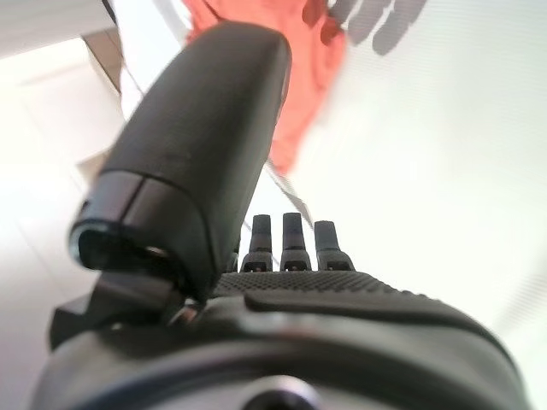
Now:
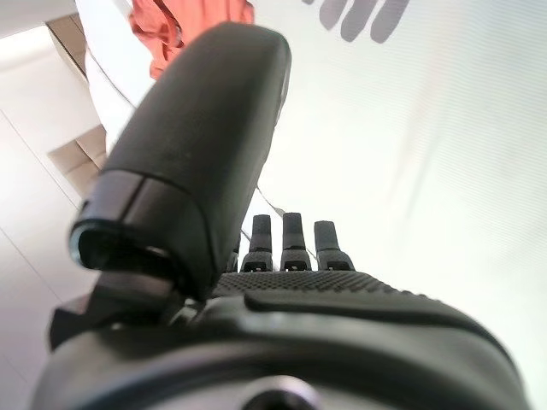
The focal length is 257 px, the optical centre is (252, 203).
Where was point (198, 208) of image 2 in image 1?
on the gripper
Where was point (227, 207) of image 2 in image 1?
on the gripper
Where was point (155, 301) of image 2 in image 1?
on the gripper
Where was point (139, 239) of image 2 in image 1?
on the gripper
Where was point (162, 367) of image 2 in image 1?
on the gripper
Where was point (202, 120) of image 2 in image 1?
on the gripper
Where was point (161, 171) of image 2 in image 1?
on the gripper
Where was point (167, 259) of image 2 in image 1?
on the gripper
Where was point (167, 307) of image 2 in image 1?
on the gripper
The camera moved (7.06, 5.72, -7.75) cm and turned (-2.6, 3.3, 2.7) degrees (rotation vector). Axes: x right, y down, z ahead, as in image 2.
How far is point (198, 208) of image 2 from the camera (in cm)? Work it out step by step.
Match in image 1: it moves with the camera, so can't triangulate
Depth by eye ~ 5.2 cm
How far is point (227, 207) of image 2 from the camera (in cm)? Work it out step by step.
Match in image 1: it moves with the camera, so can't triangulate
Depth by eye ~ 5.9 cm
